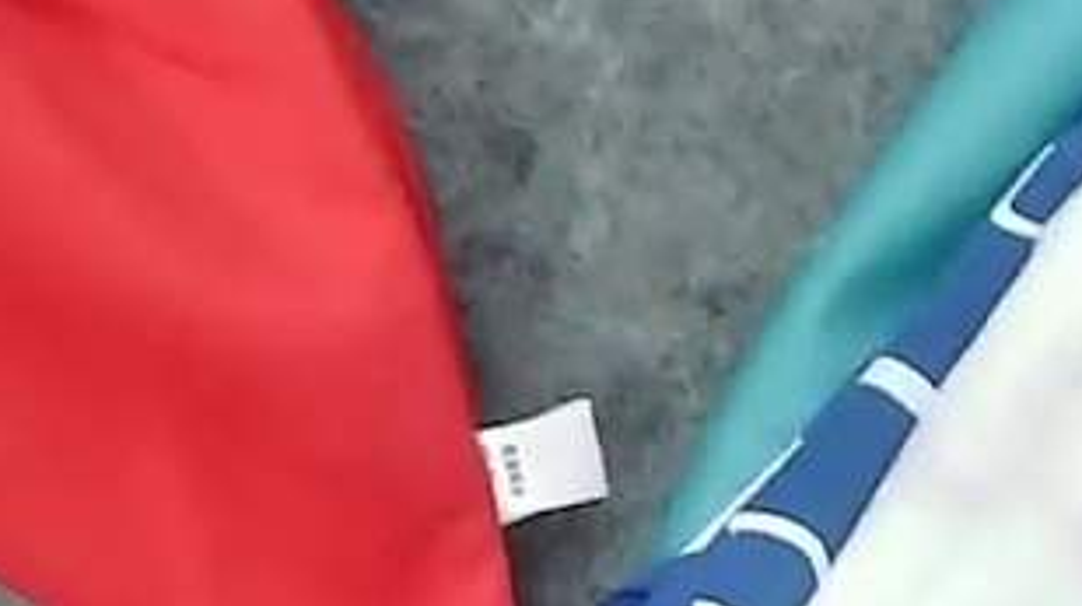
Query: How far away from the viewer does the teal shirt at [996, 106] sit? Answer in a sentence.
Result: The z-distance from the camera to the teal shirt at [996, 106] is 20.4 centimetres.
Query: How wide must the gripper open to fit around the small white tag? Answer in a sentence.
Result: The span of the small white tag from edge to edge is 1.6 centimetres.
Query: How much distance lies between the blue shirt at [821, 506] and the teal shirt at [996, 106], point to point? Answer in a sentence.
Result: The distance of the blue shirt at [821, 506] from the teal shirt at [996, 106] is about 5.6 centimetres.
